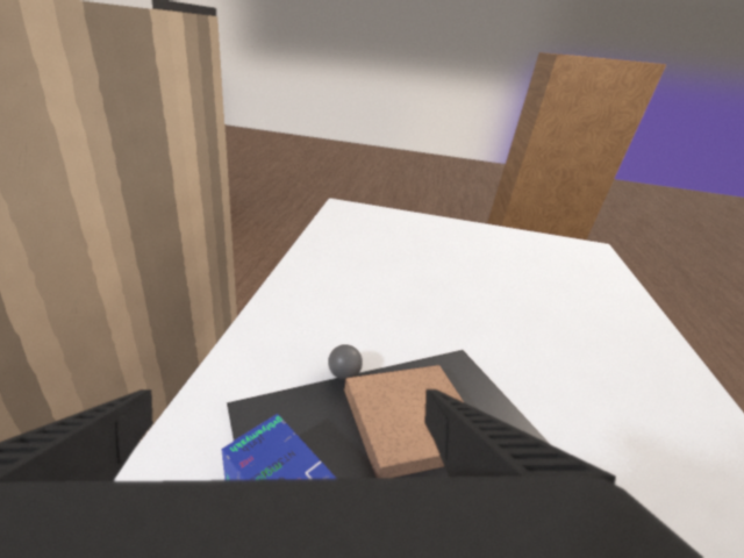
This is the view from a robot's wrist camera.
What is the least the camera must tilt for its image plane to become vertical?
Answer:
31°.
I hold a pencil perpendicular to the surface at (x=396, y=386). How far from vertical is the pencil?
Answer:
0°.
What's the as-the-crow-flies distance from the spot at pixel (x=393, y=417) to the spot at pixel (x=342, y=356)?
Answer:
3.3 in.
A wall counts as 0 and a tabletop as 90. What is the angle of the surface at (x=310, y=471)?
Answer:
90°.
